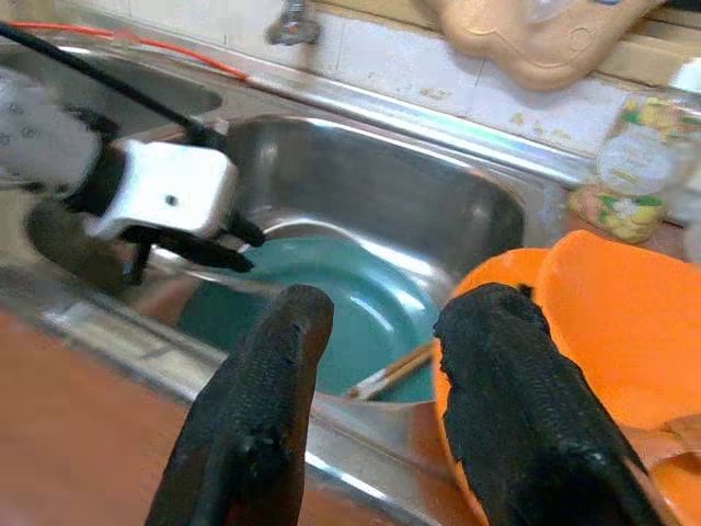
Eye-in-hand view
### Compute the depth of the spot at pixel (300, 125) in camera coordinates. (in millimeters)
Roughly 540 millimeters.

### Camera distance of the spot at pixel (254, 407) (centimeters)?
Depth: 6.2 centimeters.

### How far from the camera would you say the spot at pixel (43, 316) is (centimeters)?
About 21.9 centimeters.

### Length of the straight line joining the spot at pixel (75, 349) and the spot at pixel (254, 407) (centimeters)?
That's roughly 19.0 centimeters.

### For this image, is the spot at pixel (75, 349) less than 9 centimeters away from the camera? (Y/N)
N

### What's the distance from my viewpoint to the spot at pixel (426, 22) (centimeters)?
I'd say 53.9 centimeters.

